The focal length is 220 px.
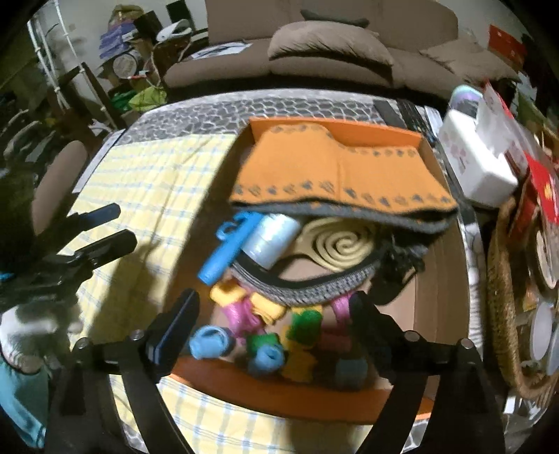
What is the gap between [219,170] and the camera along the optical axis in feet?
0.726

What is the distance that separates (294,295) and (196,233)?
0.348 feet

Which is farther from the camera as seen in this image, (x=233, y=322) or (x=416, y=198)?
(x=233, y=322)

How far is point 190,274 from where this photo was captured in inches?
7.36

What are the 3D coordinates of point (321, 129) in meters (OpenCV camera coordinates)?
(0.056, -0.123, 0.233)

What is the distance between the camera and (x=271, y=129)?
25.0 centimetres

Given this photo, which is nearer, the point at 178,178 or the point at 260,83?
the point at 178,178

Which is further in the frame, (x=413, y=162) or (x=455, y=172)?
(x=455, y=172)

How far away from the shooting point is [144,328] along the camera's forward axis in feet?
0.762

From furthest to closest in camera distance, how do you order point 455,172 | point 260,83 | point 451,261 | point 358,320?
point 260,83, point 455,172, point 451,261, point 358,320

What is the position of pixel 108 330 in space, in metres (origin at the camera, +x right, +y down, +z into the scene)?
(-0.255, 0.151, 0.230)

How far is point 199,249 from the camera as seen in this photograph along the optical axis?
0.650ft

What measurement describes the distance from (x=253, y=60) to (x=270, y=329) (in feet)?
3.335

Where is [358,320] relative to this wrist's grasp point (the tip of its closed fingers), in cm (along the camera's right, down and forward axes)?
(3.8, 0.5, -4.0)

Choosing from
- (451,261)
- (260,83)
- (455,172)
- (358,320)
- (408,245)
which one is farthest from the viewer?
(260,83)

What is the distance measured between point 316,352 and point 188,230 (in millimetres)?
176

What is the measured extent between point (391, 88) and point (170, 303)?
1015mm

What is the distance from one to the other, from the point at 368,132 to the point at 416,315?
0.232 meters

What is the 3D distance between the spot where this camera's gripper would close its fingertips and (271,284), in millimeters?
46

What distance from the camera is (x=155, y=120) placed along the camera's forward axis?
1.673ft

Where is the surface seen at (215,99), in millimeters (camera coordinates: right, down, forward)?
(-167, -377, 506)

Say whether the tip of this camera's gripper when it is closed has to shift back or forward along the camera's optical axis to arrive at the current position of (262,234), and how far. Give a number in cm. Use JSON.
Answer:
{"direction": "forward", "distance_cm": 7.3}

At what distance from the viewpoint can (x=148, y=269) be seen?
27.5 cm

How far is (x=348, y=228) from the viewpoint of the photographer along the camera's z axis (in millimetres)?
196

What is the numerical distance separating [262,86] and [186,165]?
718mm

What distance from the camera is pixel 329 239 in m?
0.210

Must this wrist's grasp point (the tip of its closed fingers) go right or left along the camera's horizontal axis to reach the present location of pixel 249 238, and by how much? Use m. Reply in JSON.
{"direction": "left", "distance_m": 0.025}
